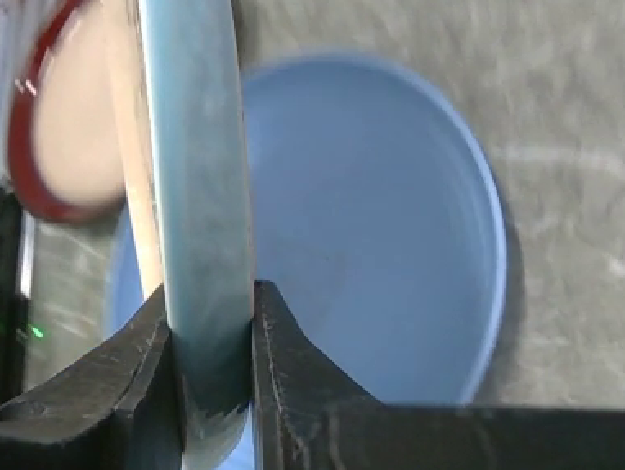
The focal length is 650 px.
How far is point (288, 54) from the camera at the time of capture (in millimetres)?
339

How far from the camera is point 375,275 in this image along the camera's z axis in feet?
0.898

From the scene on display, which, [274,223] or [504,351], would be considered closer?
[504,351]

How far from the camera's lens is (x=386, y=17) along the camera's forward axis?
30.9 centimetres

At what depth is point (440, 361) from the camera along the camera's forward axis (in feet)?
0.803

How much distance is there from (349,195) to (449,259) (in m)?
0.057

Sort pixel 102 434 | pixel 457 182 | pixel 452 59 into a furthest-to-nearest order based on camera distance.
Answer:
1. pixel 452 59
2. pixel 457 182
3. pixel 102 434

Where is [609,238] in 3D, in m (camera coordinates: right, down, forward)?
(0.102, 0.001, 0.234)

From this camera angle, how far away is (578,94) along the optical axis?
9.90 inches

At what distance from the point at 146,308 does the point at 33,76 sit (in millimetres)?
397

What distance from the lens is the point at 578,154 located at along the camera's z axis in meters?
0.246

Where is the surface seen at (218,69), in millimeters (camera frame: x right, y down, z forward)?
(-15, -26, 100)

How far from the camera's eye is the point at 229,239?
0.107 m

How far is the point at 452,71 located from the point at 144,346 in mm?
222

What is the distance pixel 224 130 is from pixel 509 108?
7.51 inches

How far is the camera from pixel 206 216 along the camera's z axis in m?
0.104

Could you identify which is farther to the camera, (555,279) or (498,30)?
(498,30)

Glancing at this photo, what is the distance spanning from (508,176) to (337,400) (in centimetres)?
19.6

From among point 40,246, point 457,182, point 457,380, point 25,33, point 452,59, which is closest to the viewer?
point 457,380

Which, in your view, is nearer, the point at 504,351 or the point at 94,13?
the point at 504,351

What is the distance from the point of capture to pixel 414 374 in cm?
25.2

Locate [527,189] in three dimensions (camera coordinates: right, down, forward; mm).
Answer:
(81, -18, 253)

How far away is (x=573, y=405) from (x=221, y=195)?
0.569ft
